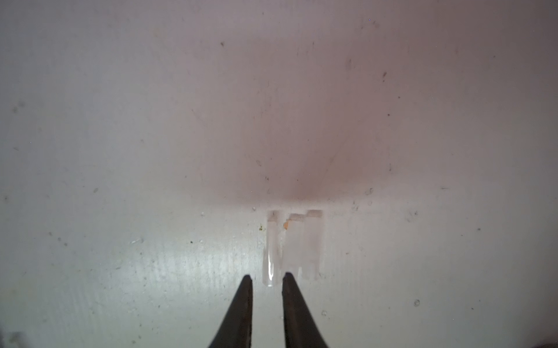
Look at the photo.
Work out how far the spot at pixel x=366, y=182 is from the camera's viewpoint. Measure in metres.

Approx. 0.141m

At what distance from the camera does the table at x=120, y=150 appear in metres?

Approx. 0.128m

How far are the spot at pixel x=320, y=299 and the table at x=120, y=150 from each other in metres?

Approx. 0.176m

